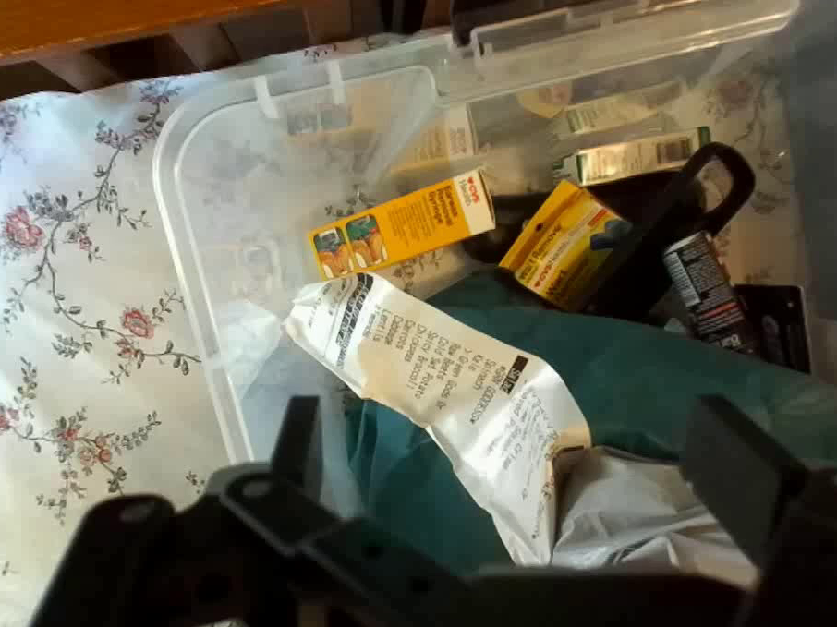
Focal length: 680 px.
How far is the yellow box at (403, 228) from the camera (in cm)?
48.8
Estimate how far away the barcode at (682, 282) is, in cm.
48.6
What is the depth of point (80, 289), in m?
0.531
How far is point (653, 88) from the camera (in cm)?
51.4
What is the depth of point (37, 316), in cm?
53.3
